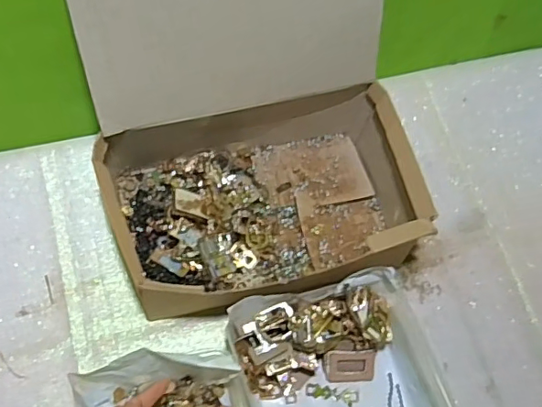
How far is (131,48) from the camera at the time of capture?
558mm

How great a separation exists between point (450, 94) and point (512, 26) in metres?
0.114

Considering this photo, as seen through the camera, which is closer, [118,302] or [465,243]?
[118,302]

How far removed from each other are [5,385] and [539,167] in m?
0.711

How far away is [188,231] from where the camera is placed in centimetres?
60.0

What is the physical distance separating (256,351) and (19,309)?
27.9cm

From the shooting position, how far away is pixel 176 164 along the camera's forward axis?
27.23 inches

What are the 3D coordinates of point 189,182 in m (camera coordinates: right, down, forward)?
(-0.099, -0.022, 0.652)

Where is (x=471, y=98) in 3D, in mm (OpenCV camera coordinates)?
(270, -136, 786)

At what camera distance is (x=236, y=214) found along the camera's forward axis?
0.628 meters

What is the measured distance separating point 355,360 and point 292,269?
0.423 ft

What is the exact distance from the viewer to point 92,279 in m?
0.622

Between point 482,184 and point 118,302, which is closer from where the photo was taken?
point 118,302

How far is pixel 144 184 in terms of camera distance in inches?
26.11

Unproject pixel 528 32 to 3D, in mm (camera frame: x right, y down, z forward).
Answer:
(347, -224, 808)

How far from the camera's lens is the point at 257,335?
544mm

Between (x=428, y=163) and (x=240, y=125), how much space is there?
26.3 cm

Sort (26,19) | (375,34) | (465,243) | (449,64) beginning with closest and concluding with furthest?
1. (26,19)
2. (375,34)
3. (465,243)
4. (449,64)

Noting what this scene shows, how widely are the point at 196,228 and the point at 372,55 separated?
273 mm

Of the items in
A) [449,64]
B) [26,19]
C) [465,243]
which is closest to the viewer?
[26,19]

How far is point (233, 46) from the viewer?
0.590 metres

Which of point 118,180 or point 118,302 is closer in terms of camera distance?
point 118,302

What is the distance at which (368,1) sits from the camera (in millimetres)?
599
